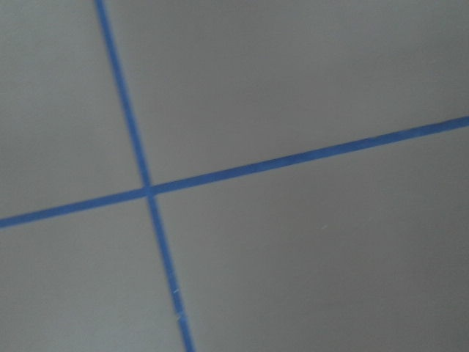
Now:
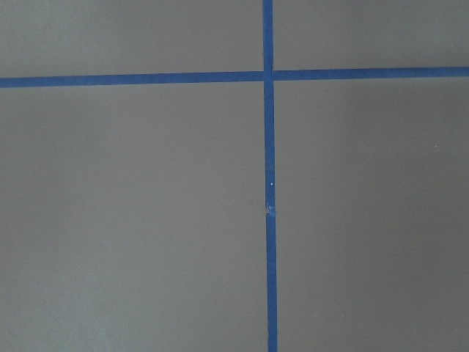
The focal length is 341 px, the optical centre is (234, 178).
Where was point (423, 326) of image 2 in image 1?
out of view
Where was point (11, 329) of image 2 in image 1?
out of view
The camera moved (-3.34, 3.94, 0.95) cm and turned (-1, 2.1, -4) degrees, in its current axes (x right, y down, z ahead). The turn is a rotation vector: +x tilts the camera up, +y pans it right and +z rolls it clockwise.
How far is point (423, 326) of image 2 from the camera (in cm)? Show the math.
Same point in image 1: out of view, so can't triangulate
Estimated depth ≈ 35.5 cm
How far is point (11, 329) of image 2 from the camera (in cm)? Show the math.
Same point in image 1: out of view, so can't triangulate
Estimated depth ≈ 36.6 cm
